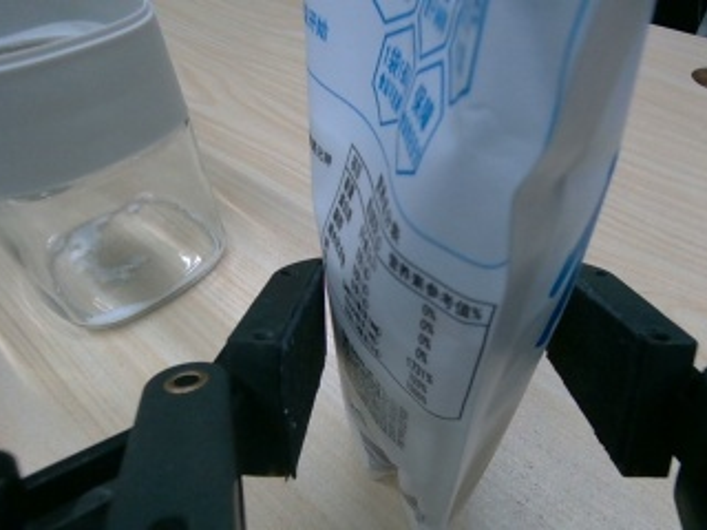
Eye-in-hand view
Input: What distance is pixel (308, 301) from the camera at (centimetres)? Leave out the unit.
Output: 8.3
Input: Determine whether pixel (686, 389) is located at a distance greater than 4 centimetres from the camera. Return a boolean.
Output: true
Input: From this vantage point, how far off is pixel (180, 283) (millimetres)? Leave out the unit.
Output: 209
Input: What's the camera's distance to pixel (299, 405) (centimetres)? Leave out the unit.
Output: 7.8
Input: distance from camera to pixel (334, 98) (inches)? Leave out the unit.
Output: 3.1
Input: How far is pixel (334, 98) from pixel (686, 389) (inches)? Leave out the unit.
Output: 2.8
